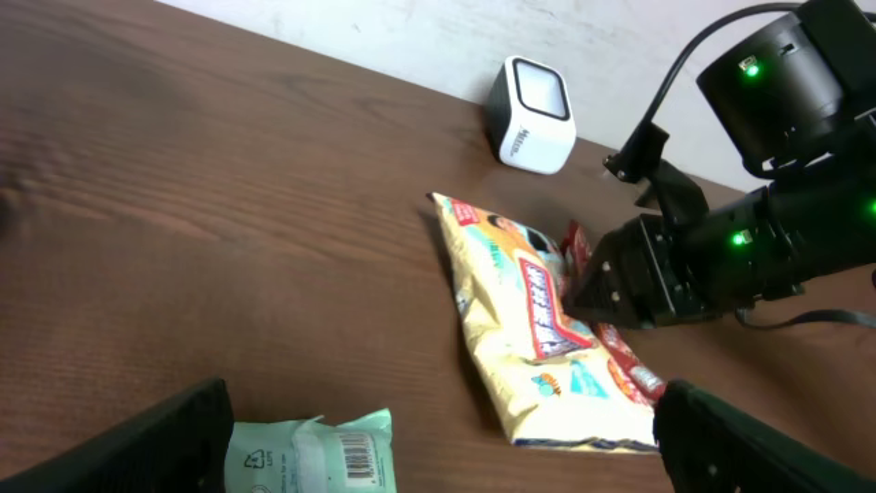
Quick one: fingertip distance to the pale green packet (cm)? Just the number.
12.6
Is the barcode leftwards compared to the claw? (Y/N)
Y
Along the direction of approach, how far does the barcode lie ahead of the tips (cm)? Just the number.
7.4
